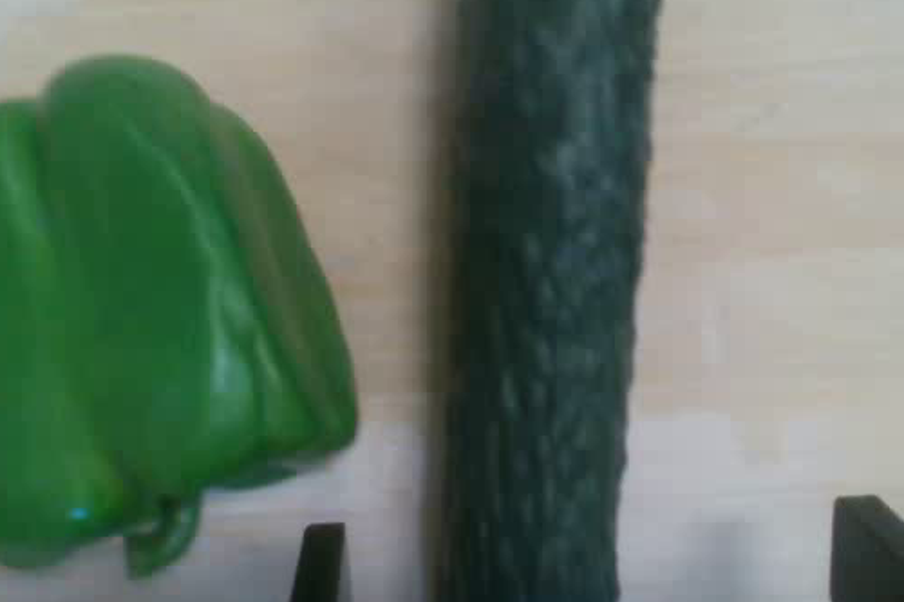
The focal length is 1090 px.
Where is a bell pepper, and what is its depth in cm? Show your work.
Location: (114, 310)
Opposite edges: (22, 99), (194, 534)
Apparent size = √((194 - 22)² + (534 - 99)²) = 468 px
Physical size ≈ 8.8 cm
Depth = focal length · physical size / apparent size = 1090 · 8.8 / 468 = 20.5 cm
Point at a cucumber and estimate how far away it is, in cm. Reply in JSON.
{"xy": [548, 290], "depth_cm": 19.8}
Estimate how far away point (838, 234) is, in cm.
23.3
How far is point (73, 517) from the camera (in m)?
0.189
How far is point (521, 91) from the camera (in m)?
0.199
